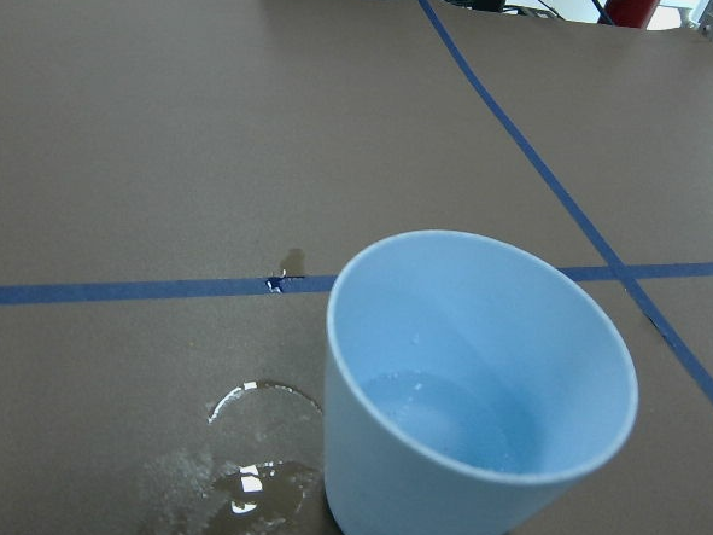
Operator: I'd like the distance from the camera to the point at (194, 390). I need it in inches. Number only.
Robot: 8.1
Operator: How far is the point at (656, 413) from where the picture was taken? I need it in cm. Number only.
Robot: 23.6
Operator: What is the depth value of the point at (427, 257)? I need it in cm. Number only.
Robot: 16.5
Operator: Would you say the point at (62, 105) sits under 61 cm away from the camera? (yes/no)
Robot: Yes.
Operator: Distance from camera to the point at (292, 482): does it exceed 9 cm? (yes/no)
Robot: Yes.
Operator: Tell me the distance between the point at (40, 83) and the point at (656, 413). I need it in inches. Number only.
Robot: 15.0
